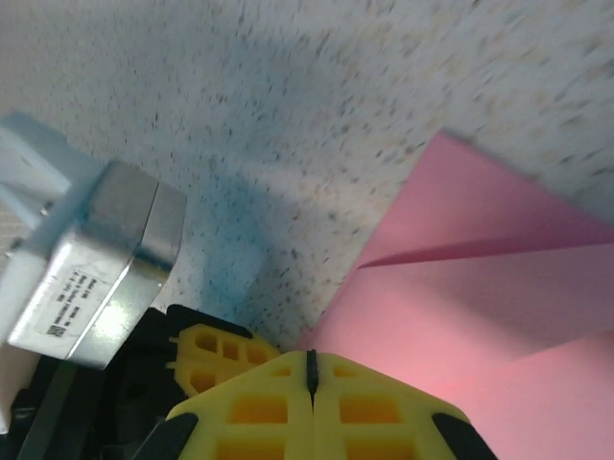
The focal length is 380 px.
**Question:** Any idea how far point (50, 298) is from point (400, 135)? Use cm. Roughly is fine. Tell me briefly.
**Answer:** The distance of point (50, 298) from point (400, 135) is about 12cm.

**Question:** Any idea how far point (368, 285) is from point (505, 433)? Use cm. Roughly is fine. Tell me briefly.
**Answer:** The distance of point (368, 285) from point (505, 433) is about 7cm.

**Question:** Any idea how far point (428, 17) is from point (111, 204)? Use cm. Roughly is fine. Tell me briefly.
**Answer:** The distance of point (428, 17) from point (111, 204) is about 12cm.

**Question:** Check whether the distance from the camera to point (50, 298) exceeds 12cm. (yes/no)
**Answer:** No.

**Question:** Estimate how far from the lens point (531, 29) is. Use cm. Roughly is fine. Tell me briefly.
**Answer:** Point (531, 29) is at a depth of 11cm.

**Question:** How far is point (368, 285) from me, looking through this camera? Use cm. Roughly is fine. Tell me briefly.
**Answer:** Point (368, 285) lies at roughly 15cm from the camera.

